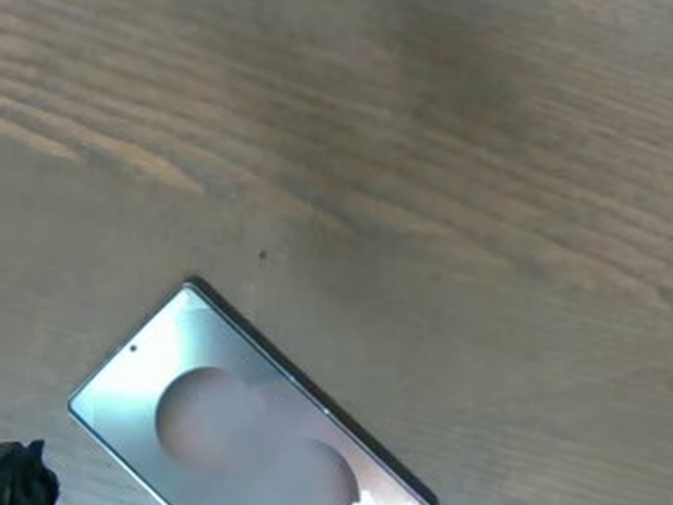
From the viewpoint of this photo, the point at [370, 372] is 37.0 cm away.
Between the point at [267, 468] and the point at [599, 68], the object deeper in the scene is the point at [599, 68].
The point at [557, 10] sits 42.1 cm from the camera.
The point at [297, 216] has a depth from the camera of 38.3 cm.
